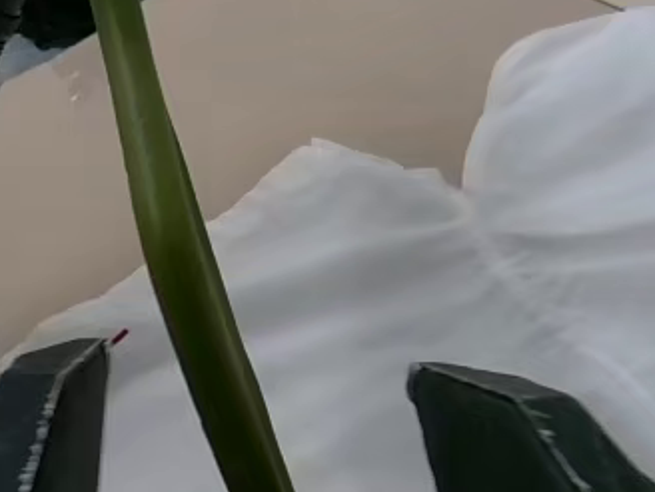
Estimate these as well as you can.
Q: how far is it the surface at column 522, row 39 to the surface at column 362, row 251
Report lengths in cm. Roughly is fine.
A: 15 cm
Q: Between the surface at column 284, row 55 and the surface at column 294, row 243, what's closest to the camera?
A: I'd say the surface at column 294, row 243.
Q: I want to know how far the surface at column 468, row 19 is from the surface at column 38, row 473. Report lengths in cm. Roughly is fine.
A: It's about 45 cm.
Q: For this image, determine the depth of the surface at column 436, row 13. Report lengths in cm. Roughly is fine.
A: 50 cm.
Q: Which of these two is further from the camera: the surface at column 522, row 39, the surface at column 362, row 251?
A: The farther one is the surface at column 522, row 39.
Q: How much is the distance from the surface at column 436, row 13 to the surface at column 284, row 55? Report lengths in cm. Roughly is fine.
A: The distance is about 9 cm.
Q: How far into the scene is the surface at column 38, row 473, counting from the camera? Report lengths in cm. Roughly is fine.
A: 6 cm.
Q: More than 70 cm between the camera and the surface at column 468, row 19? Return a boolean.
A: False
